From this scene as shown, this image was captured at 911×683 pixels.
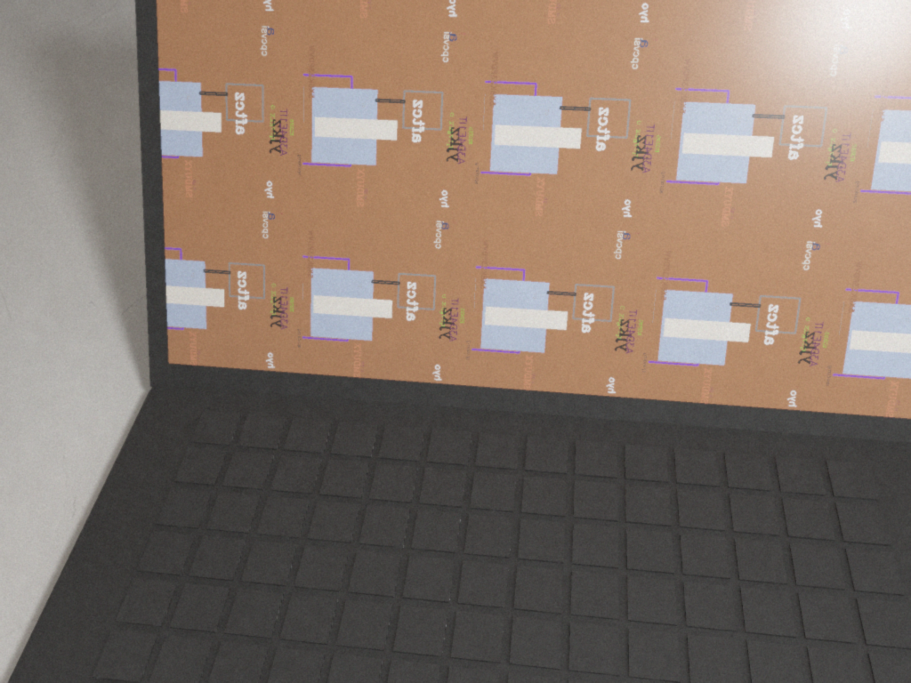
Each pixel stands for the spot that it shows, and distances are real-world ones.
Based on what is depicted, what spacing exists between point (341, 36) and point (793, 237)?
18.6 cm

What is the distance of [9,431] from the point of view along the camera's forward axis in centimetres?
36.2

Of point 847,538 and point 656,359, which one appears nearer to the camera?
point 847,538

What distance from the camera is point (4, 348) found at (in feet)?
1.30

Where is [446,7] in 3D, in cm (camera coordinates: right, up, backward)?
(-0.3, 12.3, -31.5)

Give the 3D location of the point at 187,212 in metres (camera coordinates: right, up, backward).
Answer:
(-0.108, 0.052, -0.344)

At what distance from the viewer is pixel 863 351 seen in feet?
1.07

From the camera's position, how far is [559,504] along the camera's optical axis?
12.40 inches

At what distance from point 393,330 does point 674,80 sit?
0.469ft

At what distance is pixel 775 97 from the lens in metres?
0.31

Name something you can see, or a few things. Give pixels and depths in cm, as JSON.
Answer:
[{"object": "laptop", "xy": [511, 349], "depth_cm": 34.1}]

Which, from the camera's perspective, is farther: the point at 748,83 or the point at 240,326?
the point at 240,326

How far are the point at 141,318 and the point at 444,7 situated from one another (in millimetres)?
207

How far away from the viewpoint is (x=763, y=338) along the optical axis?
329 mm

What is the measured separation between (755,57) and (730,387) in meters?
0.12

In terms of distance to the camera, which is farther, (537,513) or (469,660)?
(537,513)

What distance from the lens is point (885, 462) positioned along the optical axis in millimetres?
325

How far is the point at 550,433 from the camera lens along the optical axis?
339 mm
